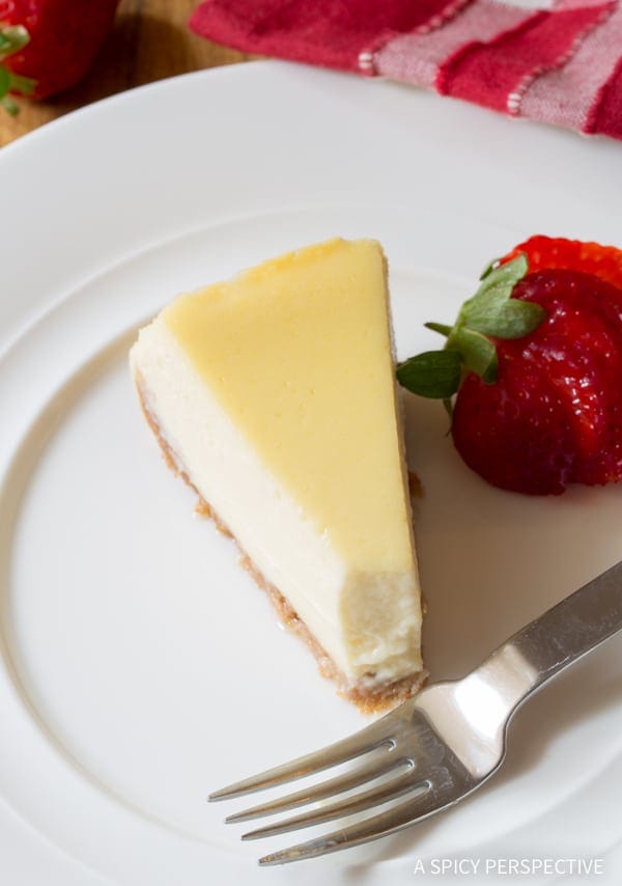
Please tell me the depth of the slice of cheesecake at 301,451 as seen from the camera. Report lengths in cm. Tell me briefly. The depth is 34.9 cm.
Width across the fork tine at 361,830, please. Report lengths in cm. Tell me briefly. roughly 0.4 cm
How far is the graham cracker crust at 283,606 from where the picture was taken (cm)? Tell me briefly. 36.2 cm or so.
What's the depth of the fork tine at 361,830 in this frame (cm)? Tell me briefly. The fork tine at 361,830 sits about 31.9 cm away.
